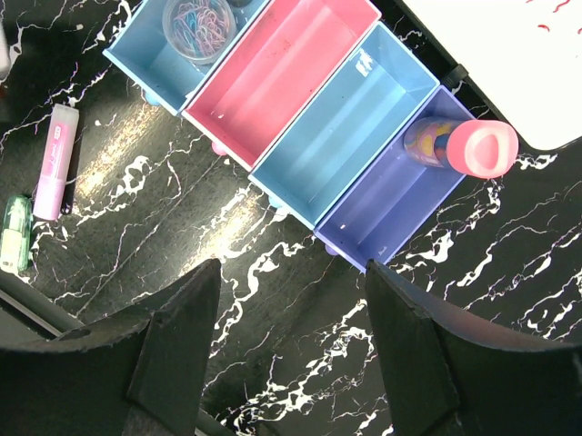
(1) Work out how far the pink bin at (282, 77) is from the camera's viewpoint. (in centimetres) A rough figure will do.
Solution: 36 cm
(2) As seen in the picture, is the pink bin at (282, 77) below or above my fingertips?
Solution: above
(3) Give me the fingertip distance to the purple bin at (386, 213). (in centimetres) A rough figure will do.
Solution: 27 cm
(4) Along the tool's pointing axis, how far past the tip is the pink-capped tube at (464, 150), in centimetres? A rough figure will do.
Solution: 13 cm
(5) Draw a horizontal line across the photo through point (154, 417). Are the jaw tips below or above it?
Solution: above
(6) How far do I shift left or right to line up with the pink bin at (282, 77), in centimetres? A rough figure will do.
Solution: left: 1 cm
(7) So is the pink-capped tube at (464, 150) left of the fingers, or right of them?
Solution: right
